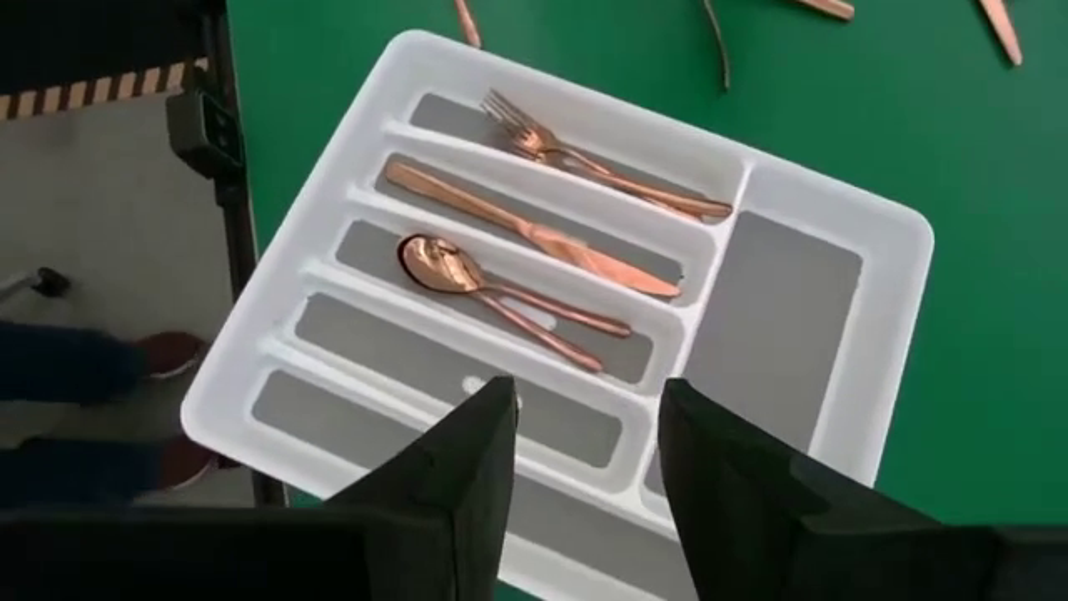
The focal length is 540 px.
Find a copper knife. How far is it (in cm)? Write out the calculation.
Position in the image: (558, 244)
Edge pixels: (385, 169), (675, 296)
Span in pixels = sqrt((675 - 385)^2 + (296 - 169)^2) = 317 px
Actual span ≈ 22.7 cm
Distance from the camera = focal length * actual span / span in pixels = 540 * 22.7 / 317 = 38.7 cm
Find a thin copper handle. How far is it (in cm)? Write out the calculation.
Position in the image: (406, 176)
Edge pixels: (386, 167), (521, 229)
Span in pixels = sqrt((521 - 386)^2 + (229 - 167)^2) = 149 px
Actual span ≈ 11.0 cm
Distance from the camera = focal length * actual span / span in pixels = 540 * 11.0 / 149 = 39.9 cm
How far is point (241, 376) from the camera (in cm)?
34.3
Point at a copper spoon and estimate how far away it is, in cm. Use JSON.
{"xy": [439, 266], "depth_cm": 36.1}
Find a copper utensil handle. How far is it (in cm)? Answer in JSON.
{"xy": [576, 356], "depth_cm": 36.1}
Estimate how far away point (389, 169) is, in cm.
39.4
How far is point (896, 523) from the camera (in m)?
0.056
